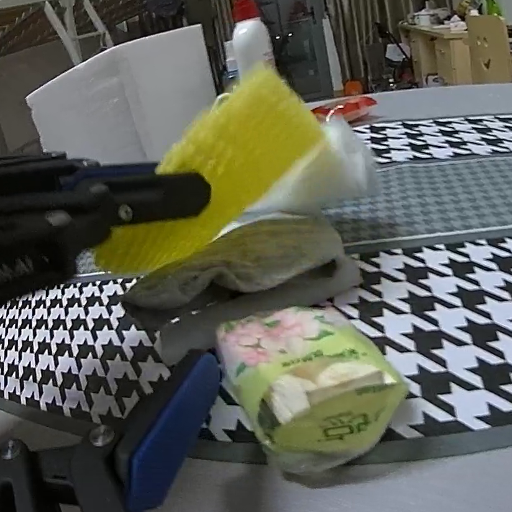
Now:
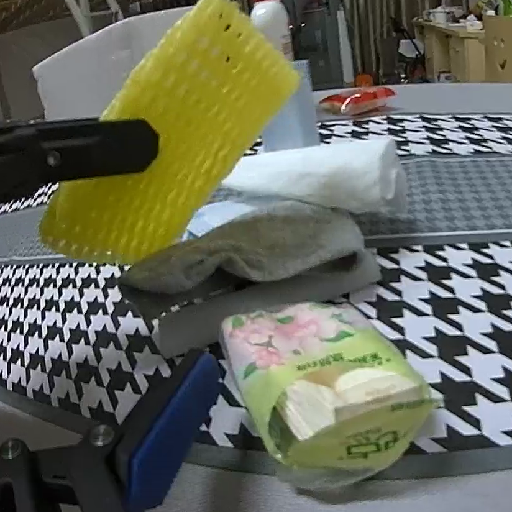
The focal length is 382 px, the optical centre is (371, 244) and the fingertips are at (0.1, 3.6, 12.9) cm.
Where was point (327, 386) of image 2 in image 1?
[309, 379]
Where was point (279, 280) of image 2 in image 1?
[266, 289]
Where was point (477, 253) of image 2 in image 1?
[453, 253]
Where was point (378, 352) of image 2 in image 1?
[355, 348]
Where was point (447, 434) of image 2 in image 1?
[423, 420]
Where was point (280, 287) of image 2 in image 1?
[270, 295]
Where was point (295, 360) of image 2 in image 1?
[280, 358]
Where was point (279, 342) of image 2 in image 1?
[267, 343]
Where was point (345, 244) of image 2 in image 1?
[325, 252]
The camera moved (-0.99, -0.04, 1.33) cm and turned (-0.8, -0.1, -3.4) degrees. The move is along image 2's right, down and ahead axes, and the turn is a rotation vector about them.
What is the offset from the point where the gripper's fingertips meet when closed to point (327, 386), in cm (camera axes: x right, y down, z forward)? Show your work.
Match in image 1: (309, 379)
Lens distortion: small
Without the rotation = (309, 379) rotated by (0.8, 0.1, 3.4) degrees = (302, 369)
Shift in x = 302 − 327 = -25 px
Pixels from centre = 302 − 371 = -69 px
Depth = (focal length × move right − pixels from centre × move ahead) / shift = (382 × (-0.99) − (-69) × 1.33) / (-25) = (-378.18 − (-91.77)) / (-25) = -286.41 / (-25) = 11.5 cm
Right of the camera ≈ -1.4 cm
Down from the camera ≈ 4.5 cm
From the fingertips = (right, down, depth) − fingertips = (-1.4, 4.5, 11.5) − (0.1, 3.6, 12.9) = (-1.5, 0.9, -1.4) cm
Would the fingertips close on that exact spot? yes
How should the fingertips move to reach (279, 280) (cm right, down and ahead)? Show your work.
Match in image 1: (266, 289)
Lens distortion: too large to triangulate
Depth ≈ 17.0 cm
Right of the camera = (x − centre x) × depth / focal length = (279 − 371) × 17.0 / 382 = -4.1 cm
Down from the camera = (y − centre y) × depth / focal length = (280 − 244) × 17.0 / 382 = 1.6 cm
From the fingertips = (right, down, depth) − fingertips = (-4.1, 1.6, 17.0) − (0.1, 3.6, 12.9) = (-4.2, -2.0, 4.1) cm
Would the fingertips close on that exact spot? no
